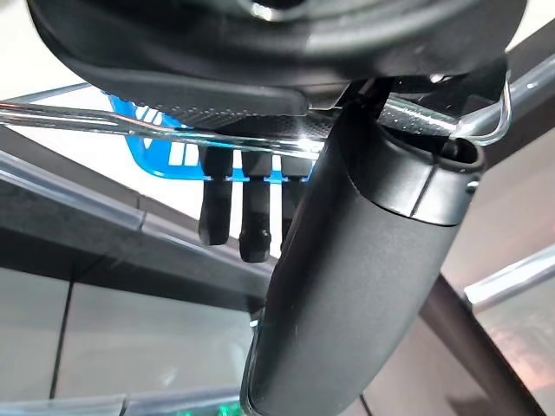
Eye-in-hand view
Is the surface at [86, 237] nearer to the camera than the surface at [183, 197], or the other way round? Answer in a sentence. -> For the surface at [183, 197] versus the surface at [86, 237], closer to the camera is the surface at [86, 237].
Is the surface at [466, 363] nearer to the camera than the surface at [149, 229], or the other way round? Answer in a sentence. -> For the surface at [149, 229] versus the surface at [466, 363], closer to the camera is the surface at [149, 229].
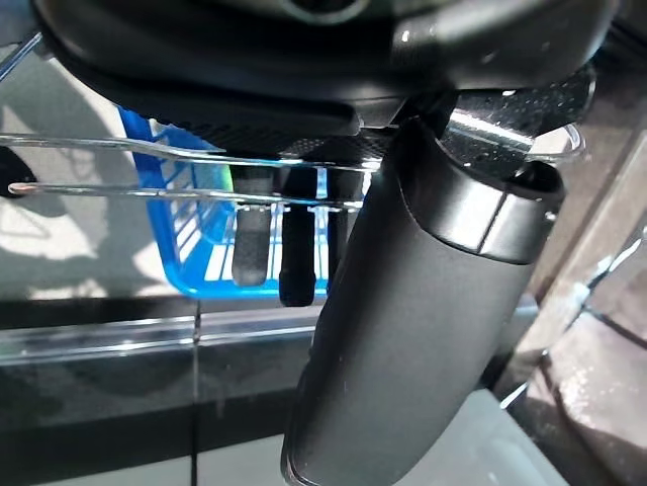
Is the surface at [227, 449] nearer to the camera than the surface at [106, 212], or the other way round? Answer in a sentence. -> For the surface at [106, 212] versus the surface at [227, 449], closer to the camera is the surface at [106, 212].
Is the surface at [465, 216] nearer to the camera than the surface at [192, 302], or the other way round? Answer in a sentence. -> For the surface at [192, 302] versus the surface at [465, 216], closer to the camera is the surface at [465, 216].
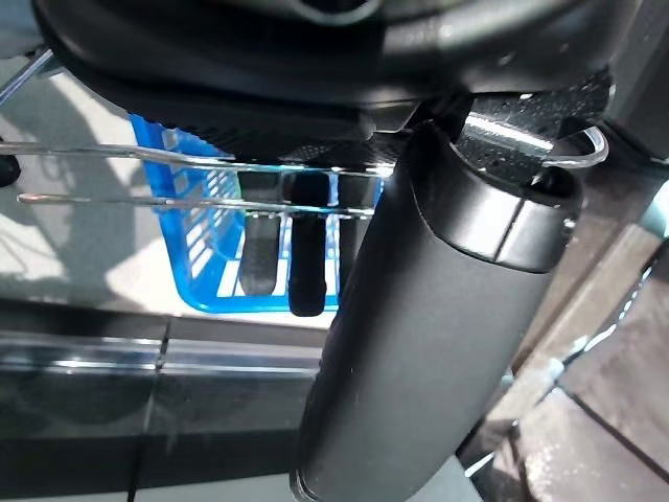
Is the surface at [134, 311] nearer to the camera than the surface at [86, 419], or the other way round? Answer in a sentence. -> For the surface at [86, 419] versus the surface at [134, 311], closer to the camera is the surface at [86, 419].
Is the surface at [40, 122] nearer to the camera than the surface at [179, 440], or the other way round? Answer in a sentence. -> For the surface at [179, 440] versus the surface at [40, 122], closer to the camera is the surface at [40, 122].
